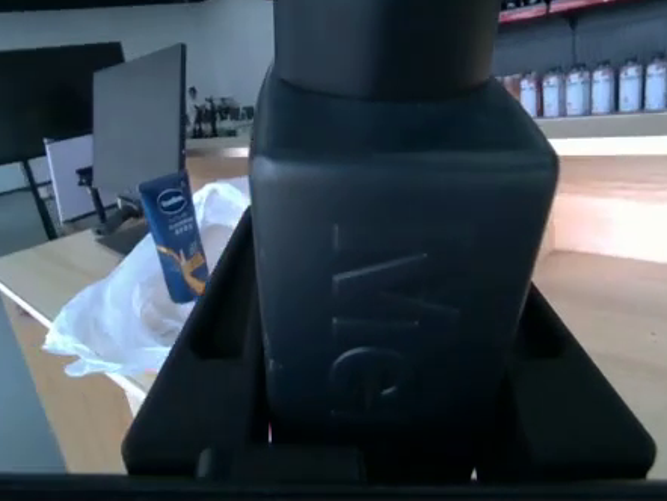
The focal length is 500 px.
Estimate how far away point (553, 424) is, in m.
0.068
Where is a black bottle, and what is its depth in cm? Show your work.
Pixel: (397, 139)
Endpoints: (252, 203), (551, 203)
Span in pixels = 551 − 252 = 299 px
Actual span ≈ 3.4 cm
Distance = focal length × actual span / span in pixels = 500 × 3.4 / 299 = 5.7 cm
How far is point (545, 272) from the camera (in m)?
0.614
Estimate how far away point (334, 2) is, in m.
0.058
